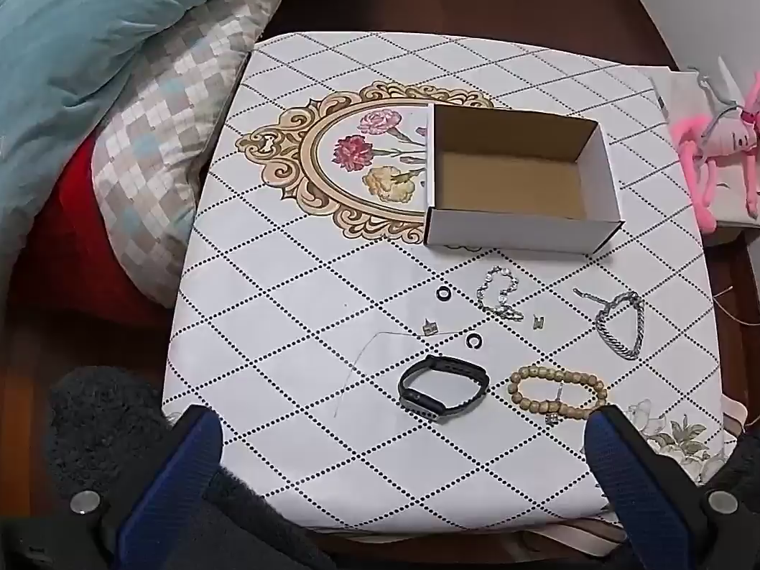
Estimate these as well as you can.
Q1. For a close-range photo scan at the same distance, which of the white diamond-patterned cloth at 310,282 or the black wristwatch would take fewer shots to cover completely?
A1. the black wristwatch

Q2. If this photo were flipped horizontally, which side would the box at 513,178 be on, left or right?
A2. left

